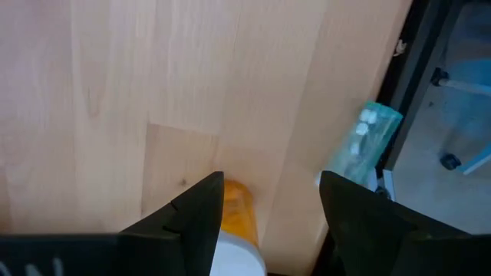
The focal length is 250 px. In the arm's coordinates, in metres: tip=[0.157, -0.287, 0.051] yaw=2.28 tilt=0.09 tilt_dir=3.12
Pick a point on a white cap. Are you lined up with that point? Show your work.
White cap: at (238, 260)
Spot straight below the gripper: (257, 142)
Error right in the picture ≈ -0.015 m
Error up in the picture ≈ -0.039 m
Picture right, in the arm's axes = (cos(yaw), sin(yaw)) = (cos(2.28), sin(2.28)) = (-0.651, 0.759)
Picture up, in the arm's axes = (-sin(yaw), cos(yaw)) = (-0.759, -0.651)
Move = error right × picture right + error up × picture up = -0.015 × (-0.651, 0.759) + (-0.039) × (-0.759, -0.651) = (0.039, 0.014) m
New position = tip + move = (0.157, -0.287) + (0.039, 0.014) = (0.196, -0.273) m
Distance to move = √(0.039² + 0.014²) = 0.041 m
Lined up (within 0.02 m)? 0.041 ≥ 0.02, so no
